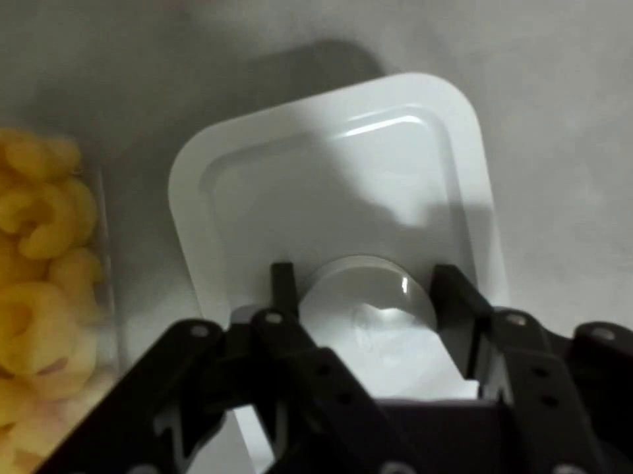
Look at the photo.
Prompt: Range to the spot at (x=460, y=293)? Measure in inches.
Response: 5.8 inches

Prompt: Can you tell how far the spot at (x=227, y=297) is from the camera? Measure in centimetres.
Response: 17.0 centimetres

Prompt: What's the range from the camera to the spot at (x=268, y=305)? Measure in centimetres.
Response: 17.1 centimetres

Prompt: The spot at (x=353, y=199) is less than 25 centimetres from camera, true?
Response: yes

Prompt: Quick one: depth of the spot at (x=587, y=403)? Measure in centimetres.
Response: 12.2 centimetres

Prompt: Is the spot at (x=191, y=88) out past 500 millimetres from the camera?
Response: no

